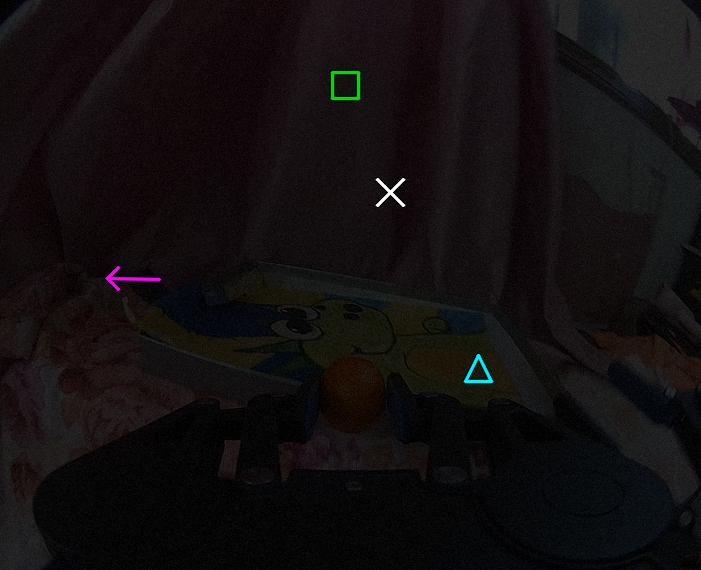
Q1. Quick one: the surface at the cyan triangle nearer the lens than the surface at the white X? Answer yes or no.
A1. yes

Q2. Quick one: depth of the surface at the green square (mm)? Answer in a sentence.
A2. In camera coordinates, the surface at the green square has a depth of 333 millimeters.

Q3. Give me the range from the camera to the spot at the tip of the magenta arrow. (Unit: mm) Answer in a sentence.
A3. The camera's distance to the spot at the tip of the magenta arrow comes out to 294 millimeters.

